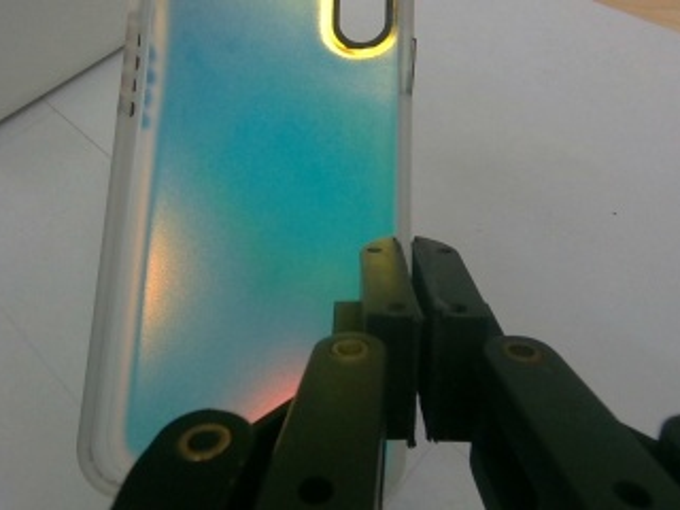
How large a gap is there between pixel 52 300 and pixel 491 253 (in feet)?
0.719

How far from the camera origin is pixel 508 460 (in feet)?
0.206

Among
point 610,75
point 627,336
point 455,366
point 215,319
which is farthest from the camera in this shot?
point 610,75

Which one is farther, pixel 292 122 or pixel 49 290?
pixel 49 290

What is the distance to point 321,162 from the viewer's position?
113 millimetres

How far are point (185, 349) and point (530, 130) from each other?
0.762 feet

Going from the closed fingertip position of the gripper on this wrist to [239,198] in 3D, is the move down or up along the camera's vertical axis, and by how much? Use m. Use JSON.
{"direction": "up", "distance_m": 0.020}

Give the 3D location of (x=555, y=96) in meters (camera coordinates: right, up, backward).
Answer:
(0.130, 0.096, -0.271)

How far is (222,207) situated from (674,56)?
0.316 metres

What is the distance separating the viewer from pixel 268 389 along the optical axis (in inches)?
4.15

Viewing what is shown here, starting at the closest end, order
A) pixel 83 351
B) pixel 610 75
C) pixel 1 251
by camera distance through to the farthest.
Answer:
pixel 83 351, pixel 1 251, pixel 610 75

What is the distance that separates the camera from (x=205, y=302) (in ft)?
0.340

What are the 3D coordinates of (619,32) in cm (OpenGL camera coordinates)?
(18.5, 14.7, -29.5)

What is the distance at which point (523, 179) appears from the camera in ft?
0.800

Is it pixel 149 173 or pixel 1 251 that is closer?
pixel 149 173

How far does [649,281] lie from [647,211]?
0.041m

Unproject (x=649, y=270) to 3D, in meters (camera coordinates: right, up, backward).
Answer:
(0.146, -0.008, -0.211)

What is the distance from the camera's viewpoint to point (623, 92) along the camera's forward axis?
0.268 m

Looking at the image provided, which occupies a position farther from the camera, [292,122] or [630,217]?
[630,217]

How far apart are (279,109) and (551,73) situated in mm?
237

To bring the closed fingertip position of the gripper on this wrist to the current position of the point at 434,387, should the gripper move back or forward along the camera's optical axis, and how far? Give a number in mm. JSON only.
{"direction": "back", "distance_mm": 39}

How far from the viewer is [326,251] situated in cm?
11.0

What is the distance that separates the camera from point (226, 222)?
10.7cm

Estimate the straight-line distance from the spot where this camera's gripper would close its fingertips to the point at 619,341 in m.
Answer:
0.141

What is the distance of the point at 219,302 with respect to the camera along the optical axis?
10.4 centimetres

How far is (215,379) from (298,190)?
0.155 ft

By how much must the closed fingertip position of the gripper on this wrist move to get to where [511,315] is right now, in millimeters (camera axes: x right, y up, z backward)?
(64, -21, -95)
